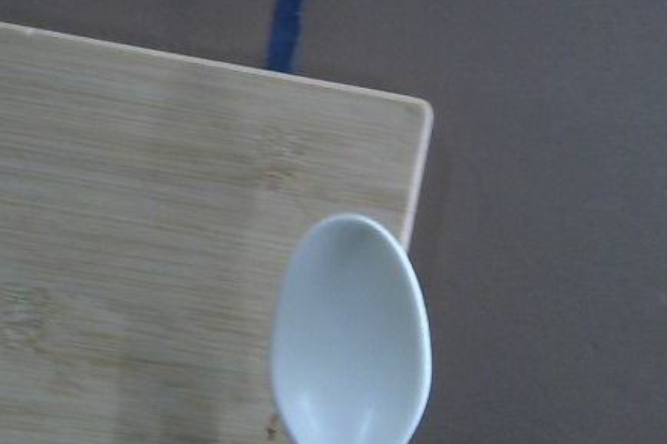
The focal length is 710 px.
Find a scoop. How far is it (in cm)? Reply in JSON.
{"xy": [351, 351], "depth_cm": 16.0}
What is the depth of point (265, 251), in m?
0.212
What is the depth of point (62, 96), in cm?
20.7
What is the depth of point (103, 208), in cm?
20.8
